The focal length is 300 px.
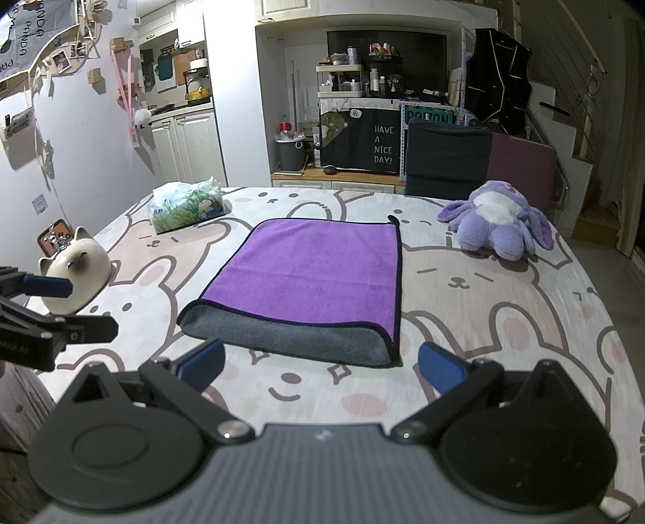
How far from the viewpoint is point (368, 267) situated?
0.485 meters

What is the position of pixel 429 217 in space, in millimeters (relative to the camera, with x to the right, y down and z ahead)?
(232, -120, 616)

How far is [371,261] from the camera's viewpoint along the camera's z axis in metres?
0.498

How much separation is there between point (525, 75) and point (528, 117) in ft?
1.014

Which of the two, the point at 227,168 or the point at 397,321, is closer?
the point at 397,321

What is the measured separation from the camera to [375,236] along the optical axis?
559 millimetres

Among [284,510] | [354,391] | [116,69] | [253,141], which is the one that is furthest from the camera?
[253,141]

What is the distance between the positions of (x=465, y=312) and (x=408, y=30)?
2404 millimetres

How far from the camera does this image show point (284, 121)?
2.363m

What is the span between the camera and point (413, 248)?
1.729ft

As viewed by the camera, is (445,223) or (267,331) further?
(445,223)

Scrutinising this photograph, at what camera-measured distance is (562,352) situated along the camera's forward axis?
31.2cm

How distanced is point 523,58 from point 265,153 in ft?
6.857

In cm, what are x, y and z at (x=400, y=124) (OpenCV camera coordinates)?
(56.0, -106.6, 191.9)

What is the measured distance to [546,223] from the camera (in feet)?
1.634

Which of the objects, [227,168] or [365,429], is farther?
[227,168]

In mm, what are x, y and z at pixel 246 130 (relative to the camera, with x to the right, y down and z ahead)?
(-604, -1133, 2146)

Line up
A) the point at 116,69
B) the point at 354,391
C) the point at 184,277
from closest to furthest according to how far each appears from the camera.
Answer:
the point at 354,391 < the point at 184,277 < the point at 116,69

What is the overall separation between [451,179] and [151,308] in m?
1.255

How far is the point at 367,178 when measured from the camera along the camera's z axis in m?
2.197

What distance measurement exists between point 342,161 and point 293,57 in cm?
106.4

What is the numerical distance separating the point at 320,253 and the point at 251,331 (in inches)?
8.15

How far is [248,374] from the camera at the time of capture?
337mm
